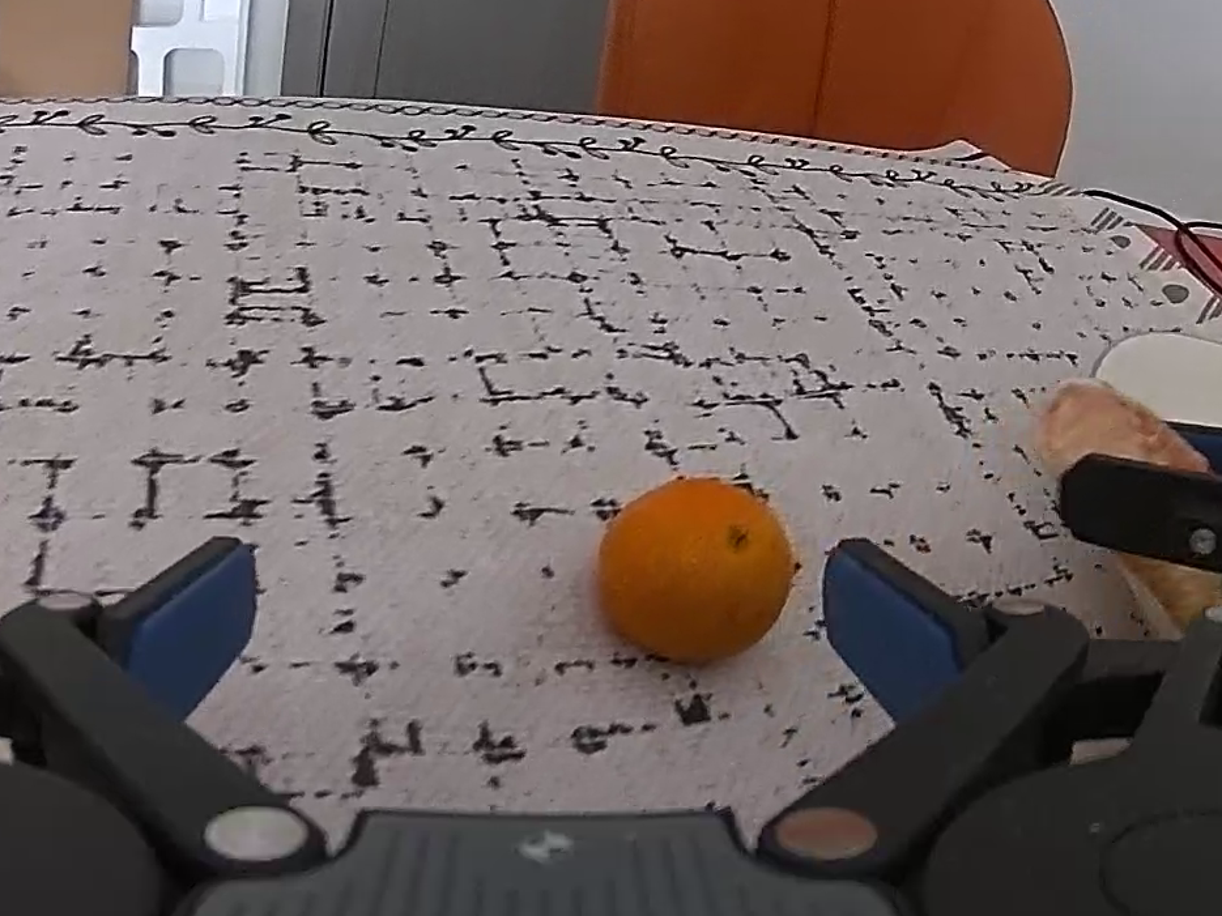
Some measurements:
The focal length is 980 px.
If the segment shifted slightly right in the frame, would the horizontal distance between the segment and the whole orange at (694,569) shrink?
no
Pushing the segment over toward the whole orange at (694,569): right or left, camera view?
left
